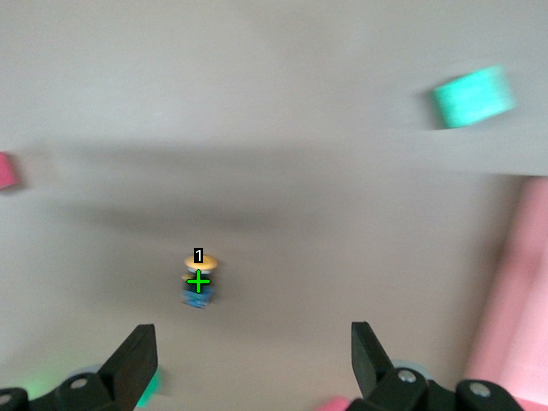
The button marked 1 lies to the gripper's left.
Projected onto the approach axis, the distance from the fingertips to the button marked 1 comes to 34 cm.
